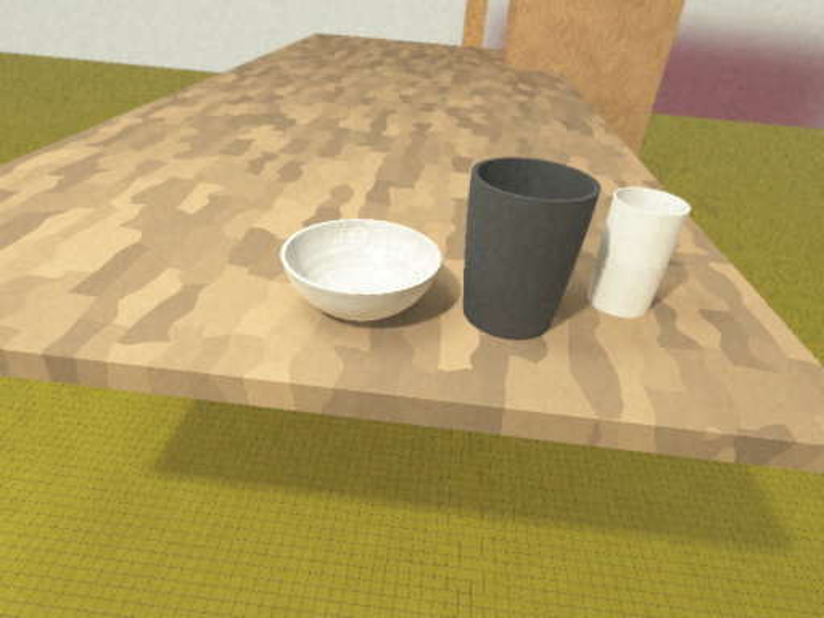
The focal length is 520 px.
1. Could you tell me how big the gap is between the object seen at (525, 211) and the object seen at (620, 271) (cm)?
1.4 centimetres.
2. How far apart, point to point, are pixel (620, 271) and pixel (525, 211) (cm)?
13.6 centimetres.
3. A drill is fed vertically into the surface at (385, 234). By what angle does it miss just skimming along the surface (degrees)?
18°.
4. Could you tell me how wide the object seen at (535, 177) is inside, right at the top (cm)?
8.6 centimetres.
